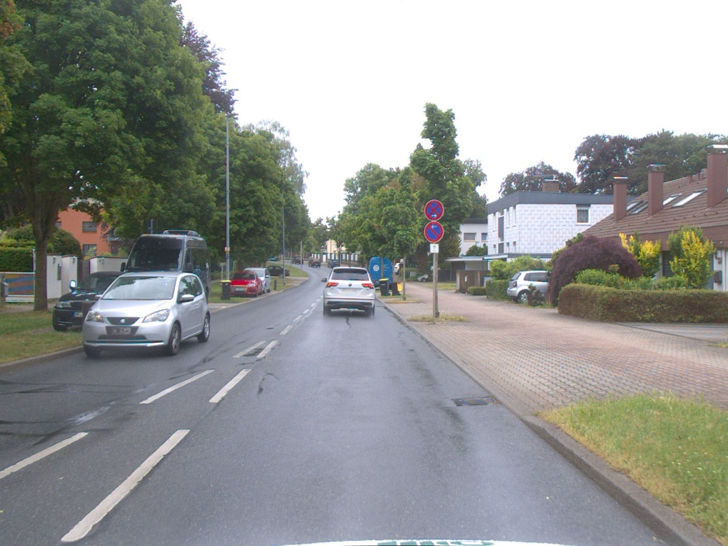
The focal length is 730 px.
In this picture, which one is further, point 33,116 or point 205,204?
point 205,204

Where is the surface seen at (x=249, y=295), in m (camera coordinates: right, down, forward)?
(-5.72, 1.09, 37.14)

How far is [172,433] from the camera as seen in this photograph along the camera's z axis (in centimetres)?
708

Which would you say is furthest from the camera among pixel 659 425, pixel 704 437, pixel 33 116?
pixel 33 116

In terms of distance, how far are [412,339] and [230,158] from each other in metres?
28.2

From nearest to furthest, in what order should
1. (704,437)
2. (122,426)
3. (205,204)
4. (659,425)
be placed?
(704,437)
(659,425)
(122,426)
(205,204)

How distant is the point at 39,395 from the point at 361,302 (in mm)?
15836

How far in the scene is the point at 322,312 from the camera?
24.8m

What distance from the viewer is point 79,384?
1014 centimetres

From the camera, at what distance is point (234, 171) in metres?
42.9

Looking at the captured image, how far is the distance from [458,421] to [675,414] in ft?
6.85

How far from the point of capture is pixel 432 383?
1001 cm

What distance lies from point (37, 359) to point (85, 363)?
741 millimetres

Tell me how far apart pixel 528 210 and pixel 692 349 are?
44627 mm

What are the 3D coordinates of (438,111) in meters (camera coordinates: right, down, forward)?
(2.39, -4.93, 23.44)

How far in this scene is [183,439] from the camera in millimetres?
6840

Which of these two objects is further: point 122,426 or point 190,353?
point 190,353

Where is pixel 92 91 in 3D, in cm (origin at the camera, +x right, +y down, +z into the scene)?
(-770, -491, 2125)

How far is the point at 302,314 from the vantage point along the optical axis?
80.1ft

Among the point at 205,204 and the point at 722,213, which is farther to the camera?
the point at 205,204

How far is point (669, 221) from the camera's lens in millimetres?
30511

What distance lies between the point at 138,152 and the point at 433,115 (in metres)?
9.12

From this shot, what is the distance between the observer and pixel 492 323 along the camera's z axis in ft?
65.5
